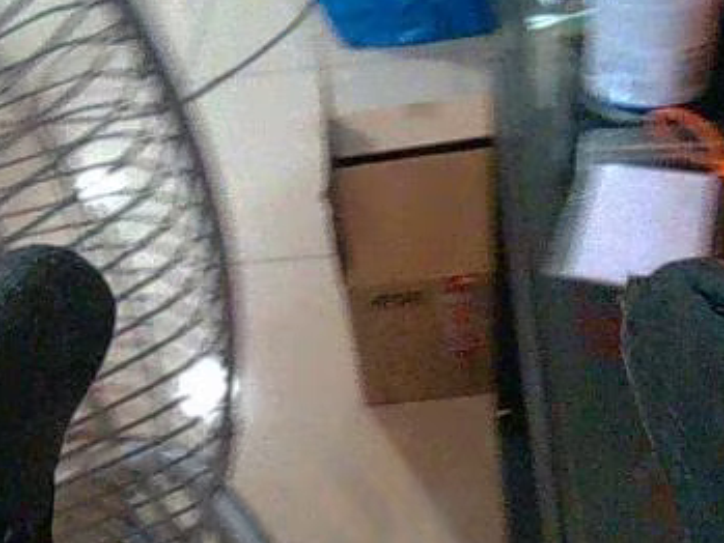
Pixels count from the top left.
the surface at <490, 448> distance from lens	0.98 m
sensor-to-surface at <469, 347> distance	0.98 m
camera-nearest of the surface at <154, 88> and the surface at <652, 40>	the surface at <154, 88>
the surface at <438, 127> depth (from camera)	1.08 m
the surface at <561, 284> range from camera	0.39 m
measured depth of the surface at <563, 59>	0.51 m
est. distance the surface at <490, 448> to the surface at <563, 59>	0.58 m
